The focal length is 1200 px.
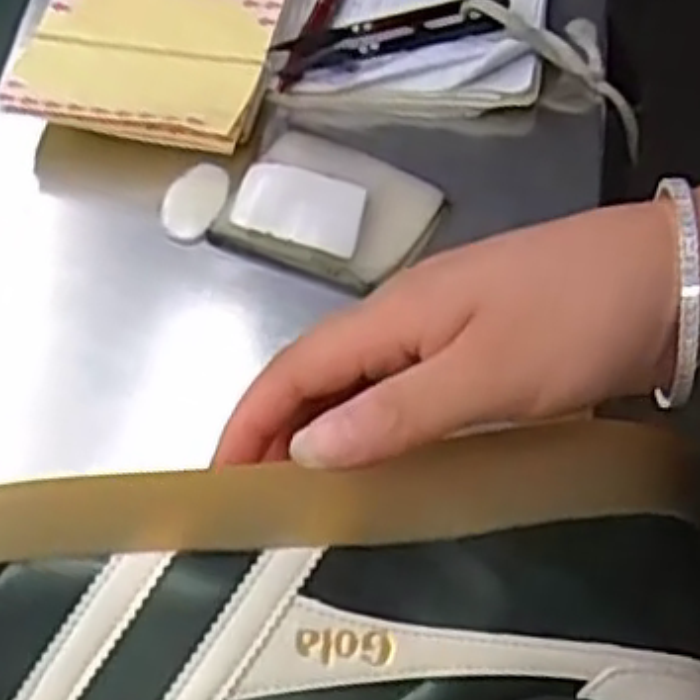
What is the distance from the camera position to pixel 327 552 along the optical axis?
317mm

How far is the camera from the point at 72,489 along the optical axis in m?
0.315

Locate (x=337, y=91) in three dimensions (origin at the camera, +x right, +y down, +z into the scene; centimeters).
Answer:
(-0.5, -10.9, 51.1)

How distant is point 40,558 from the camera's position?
0.308 meters

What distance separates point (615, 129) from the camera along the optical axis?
525mm

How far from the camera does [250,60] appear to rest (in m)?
0.517

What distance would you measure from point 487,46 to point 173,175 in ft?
0.468

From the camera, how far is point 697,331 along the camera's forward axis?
0.315 m

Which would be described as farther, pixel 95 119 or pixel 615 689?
pixel 95 119

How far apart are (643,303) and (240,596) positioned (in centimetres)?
12.8

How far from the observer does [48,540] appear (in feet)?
1.012

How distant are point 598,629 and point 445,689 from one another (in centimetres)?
4.4

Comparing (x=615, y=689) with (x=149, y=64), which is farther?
(x=149, y=64)

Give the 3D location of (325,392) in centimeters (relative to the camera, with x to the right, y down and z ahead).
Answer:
(-0.7, 1.2, 32.8)

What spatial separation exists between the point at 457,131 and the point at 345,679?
0.275 meters

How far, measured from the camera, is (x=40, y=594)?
1.017 ft

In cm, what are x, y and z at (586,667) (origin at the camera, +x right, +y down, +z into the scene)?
(6.2, 8.3, 30.8)

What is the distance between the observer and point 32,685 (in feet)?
1.025

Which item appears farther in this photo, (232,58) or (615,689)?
(232,58)

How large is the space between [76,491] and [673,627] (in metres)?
0.163

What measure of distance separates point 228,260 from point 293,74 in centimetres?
9.0
